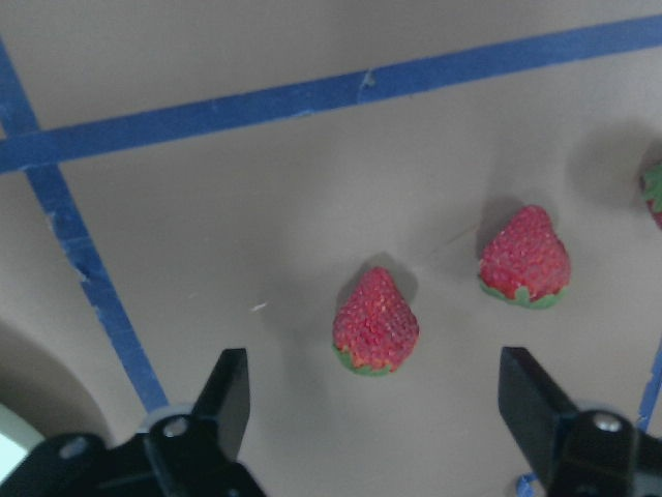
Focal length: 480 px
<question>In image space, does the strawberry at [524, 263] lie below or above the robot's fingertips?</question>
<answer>above</answer>
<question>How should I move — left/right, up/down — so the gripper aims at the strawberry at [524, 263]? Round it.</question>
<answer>5 cm to the right and 3 cm up</answer>
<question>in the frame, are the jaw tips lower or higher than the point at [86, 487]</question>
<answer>higher</answer>
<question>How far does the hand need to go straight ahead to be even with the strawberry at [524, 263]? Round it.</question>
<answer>1 cm</answer>
